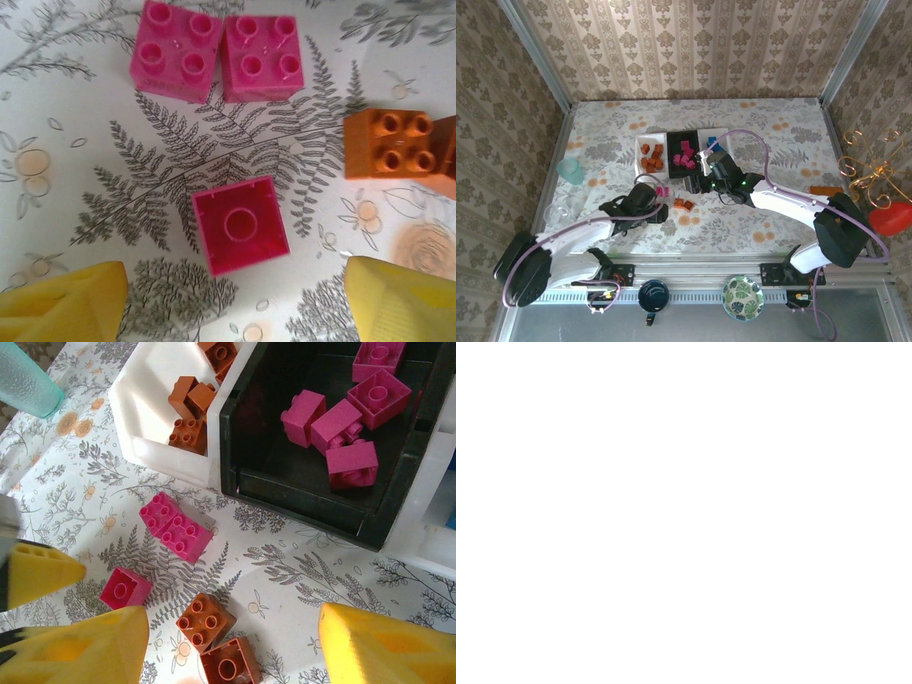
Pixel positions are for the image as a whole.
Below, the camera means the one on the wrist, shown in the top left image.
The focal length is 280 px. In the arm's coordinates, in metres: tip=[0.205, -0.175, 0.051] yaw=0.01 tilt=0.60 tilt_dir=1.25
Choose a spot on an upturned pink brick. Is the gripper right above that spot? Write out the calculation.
Upturned pink brick: at (241, 224)
Going straight down, the gripper lands at: (229, 266)
Gap right in the image: about 0.005 m
Gap up in the image: about 0.015 m
Image right, in the arm's axes = (cos(yaw), sin(yaw)) = (cos(0.01), sin(0.01)) = (1.000, 0.010)
Image up, in the arm's axes = (-sin(yaw), cos(yaw)) = (-0.010, 1.000)
Move = gap right * image right + gap up * image up = 0.005 * (1.000, 0.010) + 0.015 * (-0.010, 1.000) = (0.005, 0.015) m
Goal = tip + move = (0.205, -0.175) + (0.005, 0.015) = (0.210, -0.160) m
Length of the move = sqrt(0.005^2 + 0.015^2) = 0.016 m
Lined up (within 0.02 m)? 0.016 < 0.02, so yes
